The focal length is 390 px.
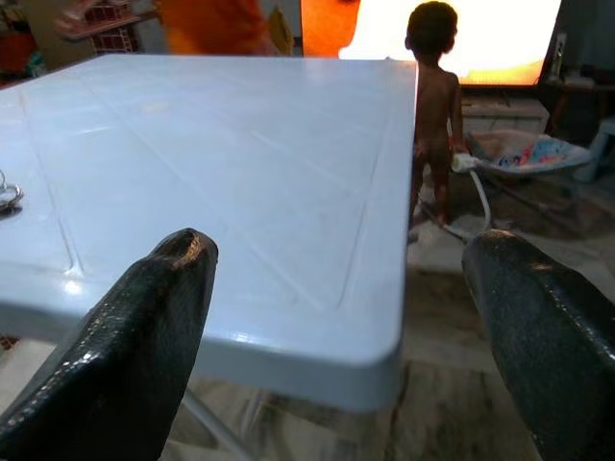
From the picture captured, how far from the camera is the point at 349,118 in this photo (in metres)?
0.53

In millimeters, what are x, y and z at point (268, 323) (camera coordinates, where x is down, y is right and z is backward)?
(58, -23, -229)

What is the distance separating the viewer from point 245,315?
9.23 inches

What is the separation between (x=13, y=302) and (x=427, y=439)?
0.86 meters

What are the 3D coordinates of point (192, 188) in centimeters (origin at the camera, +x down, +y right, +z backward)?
(-3.5, -11.2, -37.9)

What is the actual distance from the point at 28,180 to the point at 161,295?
441 millimetres

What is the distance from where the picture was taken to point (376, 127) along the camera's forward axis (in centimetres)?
49.5

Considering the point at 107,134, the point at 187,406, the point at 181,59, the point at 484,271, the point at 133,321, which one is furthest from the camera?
the point at 181,59

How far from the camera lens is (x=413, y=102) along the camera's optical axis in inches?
22.69

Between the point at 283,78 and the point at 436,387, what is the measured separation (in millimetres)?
798

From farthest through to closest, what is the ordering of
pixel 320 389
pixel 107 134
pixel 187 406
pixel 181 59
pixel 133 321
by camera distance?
pixel 181 59 → pixel 187 406 → pixel 107 134 → pixel 320 389 → pixel 133 321

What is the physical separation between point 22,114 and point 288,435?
0.81 meters

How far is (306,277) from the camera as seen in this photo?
0.865ft

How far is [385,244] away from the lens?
0.29m

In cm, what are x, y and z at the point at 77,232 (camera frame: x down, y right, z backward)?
(0.7, -19.3, -32.4)

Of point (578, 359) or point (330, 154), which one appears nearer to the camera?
point (578, 359)

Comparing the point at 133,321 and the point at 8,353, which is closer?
the point at 133,321

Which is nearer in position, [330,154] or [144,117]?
[330,154]

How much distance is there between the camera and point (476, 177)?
4.171ft

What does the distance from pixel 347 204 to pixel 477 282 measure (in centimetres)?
24.5

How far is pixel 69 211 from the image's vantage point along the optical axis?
353 mm

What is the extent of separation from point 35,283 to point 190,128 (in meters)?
0.31

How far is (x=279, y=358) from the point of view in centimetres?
21.1
